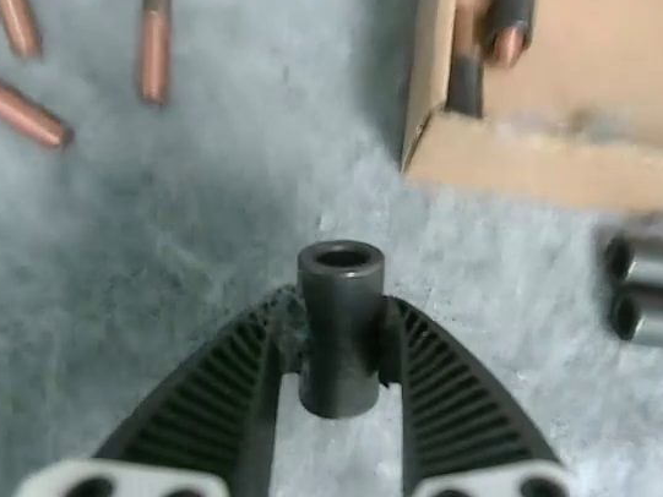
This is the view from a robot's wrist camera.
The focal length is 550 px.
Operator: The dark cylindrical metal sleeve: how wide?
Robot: 1.5 cm or so.
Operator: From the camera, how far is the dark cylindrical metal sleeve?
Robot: The depth is 10.9 cm.
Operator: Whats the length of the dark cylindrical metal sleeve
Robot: About 3.8 cm.
